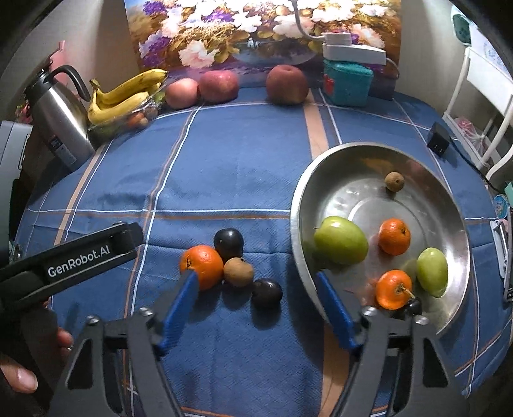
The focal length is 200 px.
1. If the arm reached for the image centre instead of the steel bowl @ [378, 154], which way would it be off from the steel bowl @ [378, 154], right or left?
left
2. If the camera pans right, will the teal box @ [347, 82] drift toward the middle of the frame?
yes
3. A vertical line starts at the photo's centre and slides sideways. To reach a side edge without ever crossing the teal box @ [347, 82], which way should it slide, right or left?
left
